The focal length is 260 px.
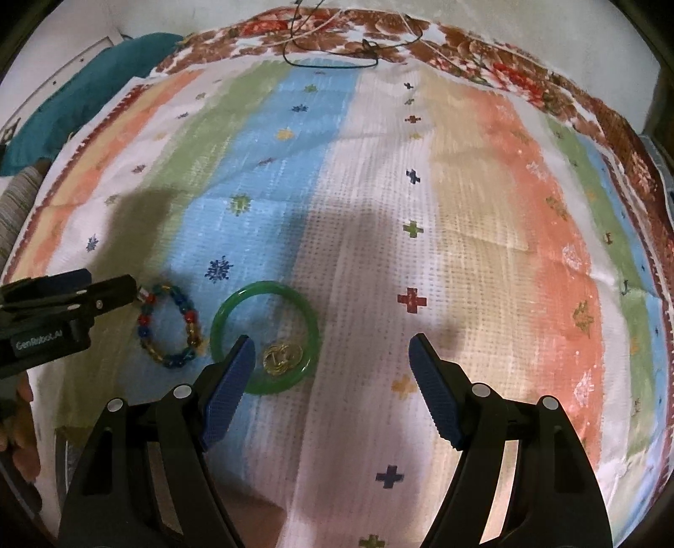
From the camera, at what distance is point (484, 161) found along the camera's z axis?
23.8cm

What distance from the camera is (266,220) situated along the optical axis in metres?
0.20

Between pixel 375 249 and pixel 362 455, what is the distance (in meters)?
0.14

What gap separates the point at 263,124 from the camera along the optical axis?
0.853ft

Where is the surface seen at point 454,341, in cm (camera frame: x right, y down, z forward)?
(7.7, 4.3, 15.3)

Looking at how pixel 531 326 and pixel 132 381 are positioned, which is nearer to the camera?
pixel 132 381

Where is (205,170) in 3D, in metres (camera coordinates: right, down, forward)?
(-0.135, -0.107, 0.227)

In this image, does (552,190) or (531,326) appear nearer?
(531,326)

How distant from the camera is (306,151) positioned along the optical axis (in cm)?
22.8

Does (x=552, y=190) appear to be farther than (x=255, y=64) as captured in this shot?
No

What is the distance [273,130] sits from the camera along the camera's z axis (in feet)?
0.83

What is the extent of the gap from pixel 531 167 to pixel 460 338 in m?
0.27

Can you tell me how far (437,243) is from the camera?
0.608 ft

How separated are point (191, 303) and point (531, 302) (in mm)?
265

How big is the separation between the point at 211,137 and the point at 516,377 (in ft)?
1.26

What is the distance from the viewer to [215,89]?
31.6 cm

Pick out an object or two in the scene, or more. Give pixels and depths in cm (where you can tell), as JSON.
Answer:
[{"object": "green bangle", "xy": [236, 308]}, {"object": "floral-bordered sheet", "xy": [485, 55]}, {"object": "striped cloth", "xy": [379, 219], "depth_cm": 19.3}]

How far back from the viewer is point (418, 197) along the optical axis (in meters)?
0.20
